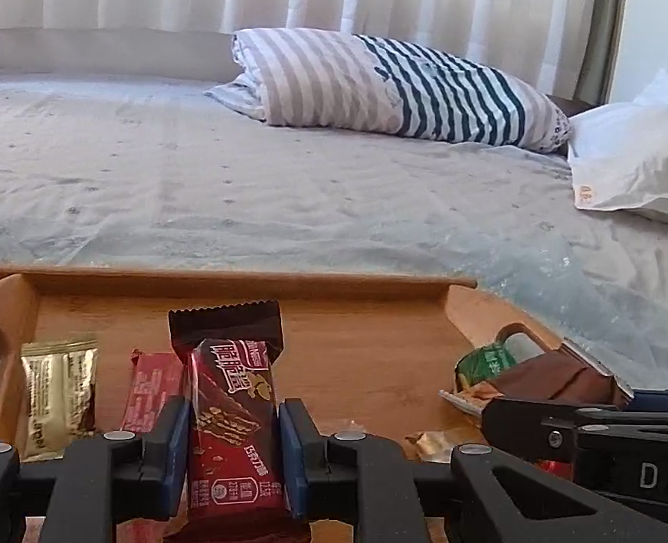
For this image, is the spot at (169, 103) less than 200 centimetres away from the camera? Yes
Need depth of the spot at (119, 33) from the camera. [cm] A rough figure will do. 144 centimetres
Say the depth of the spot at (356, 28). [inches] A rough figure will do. 62 inches
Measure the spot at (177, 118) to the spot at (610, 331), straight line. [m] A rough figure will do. 0.86 metres
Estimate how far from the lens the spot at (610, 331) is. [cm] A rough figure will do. 46 centimetres
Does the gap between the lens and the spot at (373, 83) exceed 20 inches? Yes
